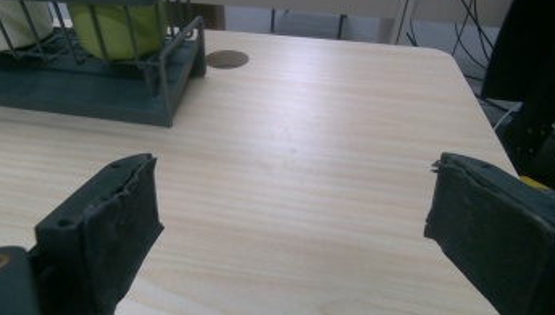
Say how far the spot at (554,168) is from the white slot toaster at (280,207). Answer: I don't see a white slot toaster.
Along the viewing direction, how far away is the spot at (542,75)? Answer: 114.2 cm
